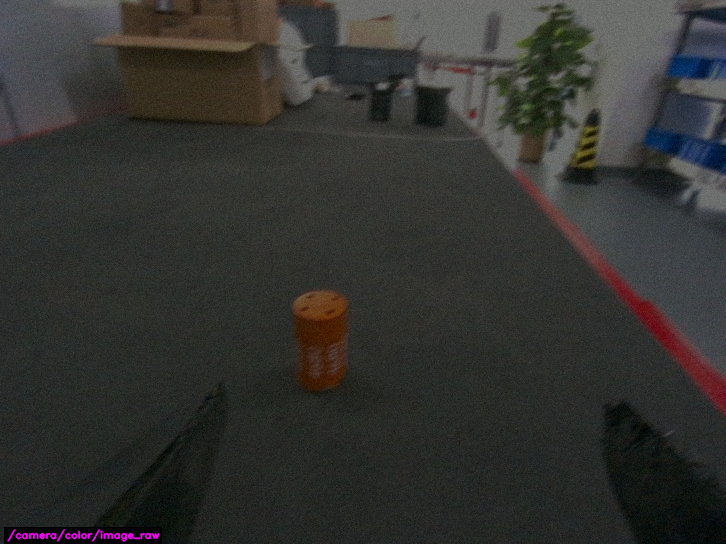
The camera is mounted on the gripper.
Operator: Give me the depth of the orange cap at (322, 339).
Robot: It's roughly 37 centimetres from the lens.
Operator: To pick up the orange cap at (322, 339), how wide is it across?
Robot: 4 centimetres or so.
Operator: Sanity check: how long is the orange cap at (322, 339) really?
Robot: Somewhere around 9 centimetres.
